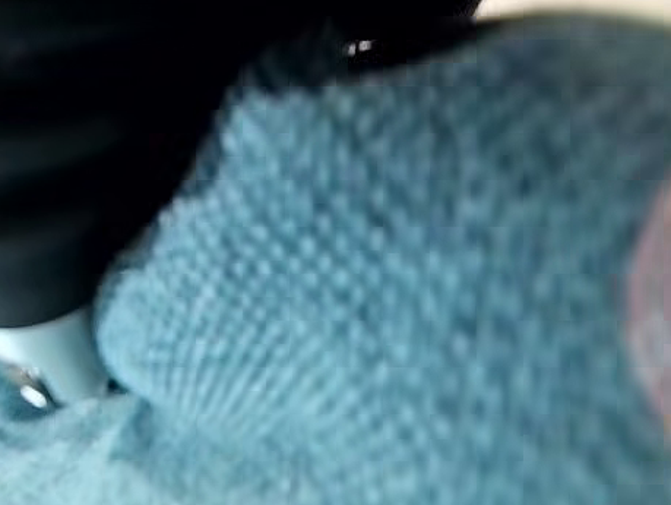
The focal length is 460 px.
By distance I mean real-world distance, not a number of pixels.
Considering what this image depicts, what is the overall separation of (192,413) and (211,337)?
0.60 inches

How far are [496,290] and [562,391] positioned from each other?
0.038 ft

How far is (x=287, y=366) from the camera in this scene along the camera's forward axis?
0.06 m

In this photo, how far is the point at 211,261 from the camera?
0.06 m

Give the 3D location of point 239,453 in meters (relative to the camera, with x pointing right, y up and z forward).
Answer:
(-0.014, -0.030, 0.067)

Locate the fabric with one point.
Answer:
(437,340)

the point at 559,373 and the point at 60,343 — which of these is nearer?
the point at 559,373

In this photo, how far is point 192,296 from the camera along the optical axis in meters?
0.06

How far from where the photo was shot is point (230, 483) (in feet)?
0.22

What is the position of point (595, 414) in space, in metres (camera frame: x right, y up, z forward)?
(0.025, -0.016, 0.049)

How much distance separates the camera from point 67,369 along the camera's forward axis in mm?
81

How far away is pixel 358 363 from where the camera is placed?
5.7 centimetres

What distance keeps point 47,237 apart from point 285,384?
0.136 feet

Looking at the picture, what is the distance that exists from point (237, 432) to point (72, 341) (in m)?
0.04

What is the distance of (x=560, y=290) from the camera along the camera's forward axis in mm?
51

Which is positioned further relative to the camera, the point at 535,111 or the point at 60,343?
the point at 60,343

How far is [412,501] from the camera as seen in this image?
5.4cm
